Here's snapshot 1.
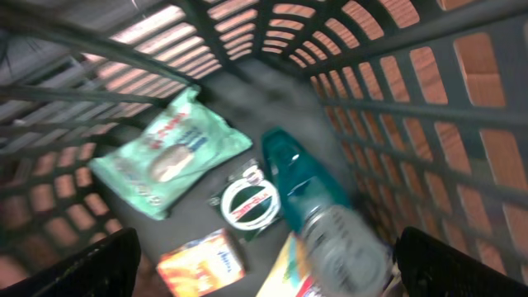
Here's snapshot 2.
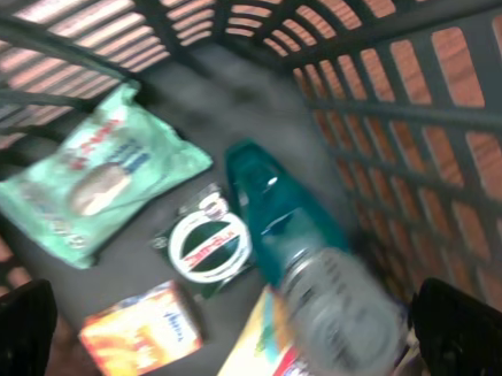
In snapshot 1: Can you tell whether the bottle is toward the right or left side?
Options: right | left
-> right
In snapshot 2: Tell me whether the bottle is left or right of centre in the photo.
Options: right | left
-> right
